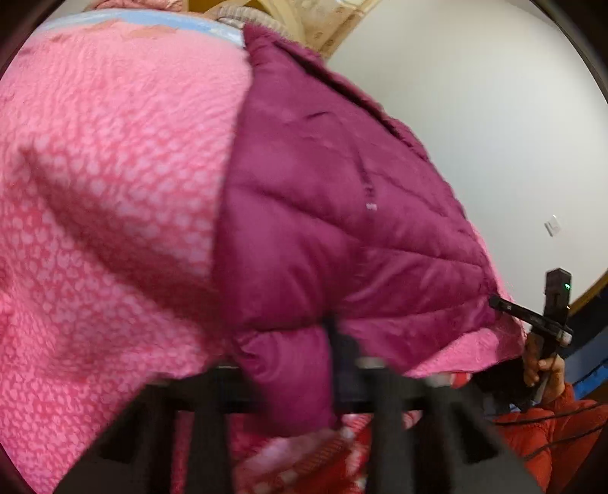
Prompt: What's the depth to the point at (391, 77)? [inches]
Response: roughly 56.2 in

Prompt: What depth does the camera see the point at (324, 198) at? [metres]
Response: roughly 0.097 m

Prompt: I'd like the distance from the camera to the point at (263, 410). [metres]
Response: roughly 0.073 m

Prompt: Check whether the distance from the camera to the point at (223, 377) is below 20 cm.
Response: yes

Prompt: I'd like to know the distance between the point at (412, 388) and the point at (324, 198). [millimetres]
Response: roughly 84 mm

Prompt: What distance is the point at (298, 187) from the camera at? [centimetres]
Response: roughly 9.2 cm

